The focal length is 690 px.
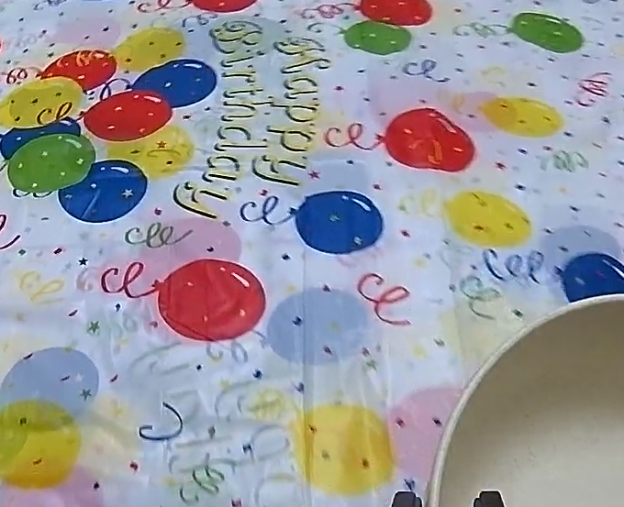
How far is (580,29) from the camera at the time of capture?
436 millimetres

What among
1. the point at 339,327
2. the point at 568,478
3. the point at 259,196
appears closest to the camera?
the point at 568,478

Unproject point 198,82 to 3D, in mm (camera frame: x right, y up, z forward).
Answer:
(-70, 102, 400)

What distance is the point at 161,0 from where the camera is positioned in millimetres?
445

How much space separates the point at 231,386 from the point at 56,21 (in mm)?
301

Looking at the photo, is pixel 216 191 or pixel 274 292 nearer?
pixel 274 292

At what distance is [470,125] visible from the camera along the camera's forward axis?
14.93 inches

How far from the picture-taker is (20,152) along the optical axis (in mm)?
370

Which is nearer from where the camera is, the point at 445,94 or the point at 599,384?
the point at 599,384

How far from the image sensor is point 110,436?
28.1 centimetres

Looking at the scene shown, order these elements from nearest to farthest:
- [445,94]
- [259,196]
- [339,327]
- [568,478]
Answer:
[568,478] → [339,327] → [259,196] → [445,94]

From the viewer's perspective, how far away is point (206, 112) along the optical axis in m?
0.386

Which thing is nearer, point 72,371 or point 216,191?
point 72,371

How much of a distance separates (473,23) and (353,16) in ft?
0.258

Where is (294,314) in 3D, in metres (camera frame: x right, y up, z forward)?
(-0.008, -0.027, 0.313)

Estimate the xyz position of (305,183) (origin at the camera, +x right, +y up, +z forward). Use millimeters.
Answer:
(-4, 36, 354)

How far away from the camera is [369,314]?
312 millimetres

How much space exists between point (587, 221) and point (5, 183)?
1.049ft

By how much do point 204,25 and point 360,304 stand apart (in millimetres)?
226

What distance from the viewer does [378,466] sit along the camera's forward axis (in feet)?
0.891

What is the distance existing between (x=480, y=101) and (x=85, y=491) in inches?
11.69

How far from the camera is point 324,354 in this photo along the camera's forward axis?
0.987ft

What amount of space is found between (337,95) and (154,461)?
22.5 cm
